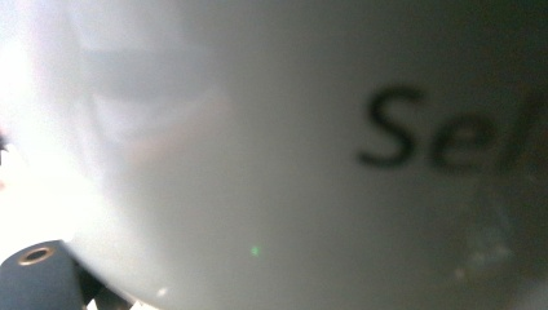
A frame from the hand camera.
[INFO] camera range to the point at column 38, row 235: 232 millimetres.
